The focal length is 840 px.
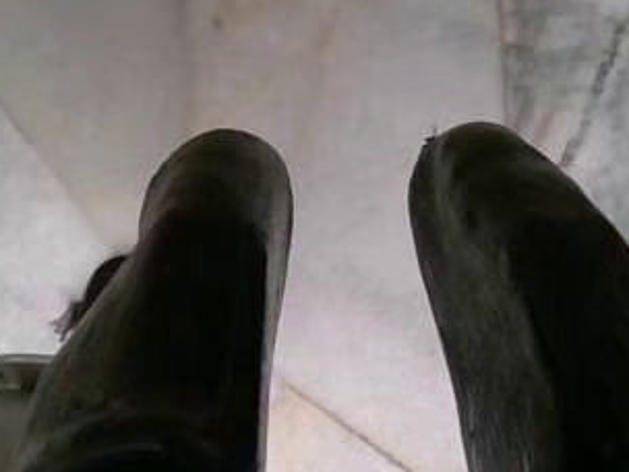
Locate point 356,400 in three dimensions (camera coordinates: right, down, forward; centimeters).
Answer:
(3.4, 13.1, 66.6)

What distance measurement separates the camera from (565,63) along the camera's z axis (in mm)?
664

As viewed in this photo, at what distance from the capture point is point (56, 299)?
619 mm

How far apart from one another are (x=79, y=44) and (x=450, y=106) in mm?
280

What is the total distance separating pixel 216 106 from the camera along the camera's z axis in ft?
2.067

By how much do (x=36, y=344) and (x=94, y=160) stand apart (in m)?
0.141

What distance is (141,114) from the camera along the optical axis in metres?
0.625

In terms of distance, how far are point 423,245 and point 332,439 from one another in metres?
0.596

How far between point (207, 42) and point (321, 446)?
0.325m

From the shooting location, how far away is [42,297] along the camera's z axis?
619 millimetres

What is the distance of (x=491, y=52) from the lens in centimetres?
65.4

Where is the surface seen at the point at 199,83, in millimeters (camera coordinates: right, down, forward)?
(-85, -113, 629)

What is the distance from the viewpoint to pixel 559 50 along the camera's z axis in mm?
662

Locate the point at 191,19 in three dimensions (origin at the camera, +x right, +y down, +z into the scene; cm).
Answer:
(-9.1, -16.0, 62.9)

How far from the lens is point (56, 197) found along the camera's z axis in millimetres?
620

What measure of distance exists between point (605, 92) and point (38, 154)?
1.448 ft

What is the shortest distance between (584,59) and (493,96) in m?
0.082

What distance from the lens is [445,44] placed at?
0.649 metres
